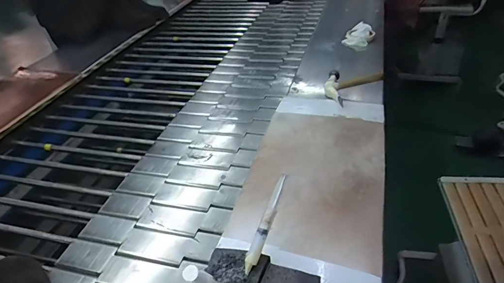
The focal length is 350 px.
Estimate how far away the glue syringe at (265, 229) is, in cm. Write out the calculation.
Edges: (283, 174), (246, 275)
True size ≈ 15.0 cm
Size in the image = √((283 - 246)² + (275 - 174)²) = 108 px
Distance = focal length × true size / size in the image = 350 × 15.0 / 108 = 48.6 cm
